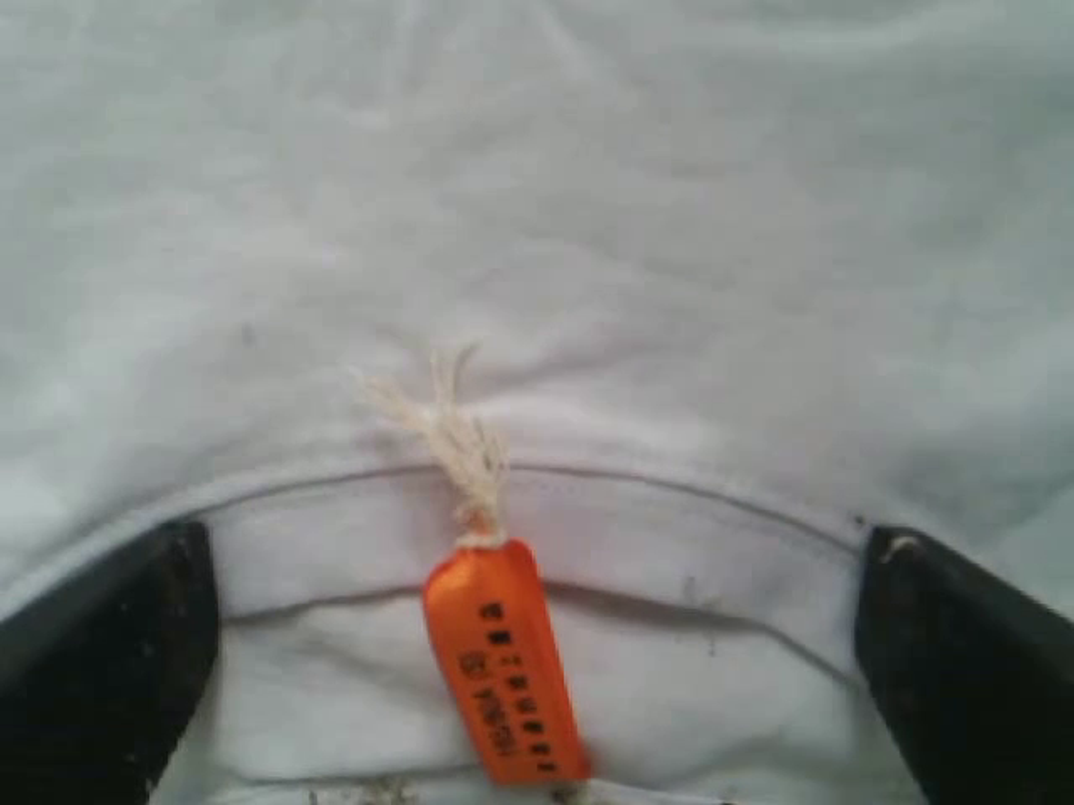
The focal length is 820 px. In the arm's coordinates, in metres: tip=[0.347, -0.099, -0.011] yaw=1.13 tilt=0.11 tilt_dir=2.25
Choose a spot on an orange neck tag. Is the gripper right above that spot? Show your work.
Orange neck tag: at (502, 663)
Spot straight below the gripper: (545, 585)
Error right in the image ~ -0.006 m
Error up in the image ~ -0.001 m
Image right, in the arm's axes = (cos(yaw), sin(yaw)) = (cos(1.13), sin(1.13)) = (0.427, 0.904)
Image up, in the arm's axes = (-sin(yaw), cos(yaw)) = (-0.904, 0.427)
Move = error right * image right + error up * image up = -0.006 * (0.427, 0.904) + (-0.001) * (-0.904, 0.427) = (-0.002, -0.006) m
Target = tip + move = (0.347, -0.099) + (-0.002, -0.006) = (0.345, -0.105) m
Distance to move = sqrt((-0.002)**2 + (-0.006)**2) = 0.006 m
Lined up (within 0.02 m)? 0.006 < 0.02, so yes
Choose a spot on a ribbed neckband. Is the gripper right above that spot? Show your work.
Ribbed neckband: at (670, 535)
Spot straight below the gripper: (545, 585)
Error right in the image ~ 0.018 m
Error up in the image ~ 0.006 m
Image right, in the arm's axes = (cos(yaw), sin(yaw)) = (cos(1.13), sin(1.13)) = (0.427, 0.904)
Image up, in the arm's axes = (-sin(yaw), cos(yaw)) = (-0.904, 0.427)
Move = error right * image right + error up * image up = 0.018 * (0.427, 0.904) + 0.006 * (-0.904, 0.427) = (0.002, 0.019) m
Target = tip + move = (0.347, -0.099) + (0.002, 0.019) = (0.349, -0.080) m
Distance to move = sqrt(0.002**2 + 0.019**2) = 0.019 m
Lined up (within 0.02 m)? 0.019 < 0.02, so yes
